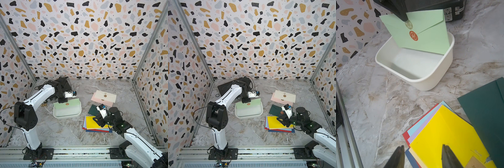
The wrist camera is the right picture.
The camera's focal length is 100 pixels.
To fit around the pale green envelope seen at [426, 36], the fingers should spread 0.099 m.
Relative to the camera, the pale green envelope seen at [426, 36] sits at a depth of 0.265 m.
